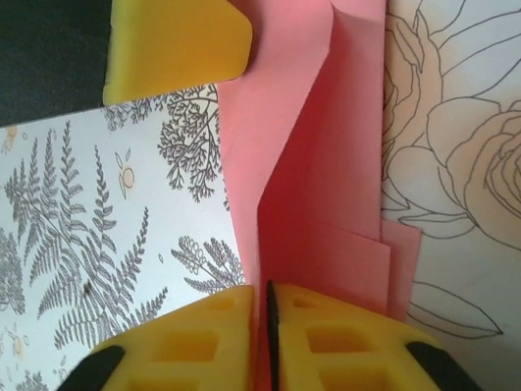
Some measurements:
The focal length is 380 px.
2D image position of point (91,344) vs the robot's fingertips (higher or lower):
lower
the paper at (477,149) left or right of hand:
right
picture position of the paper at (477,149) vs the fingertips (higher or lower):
higher
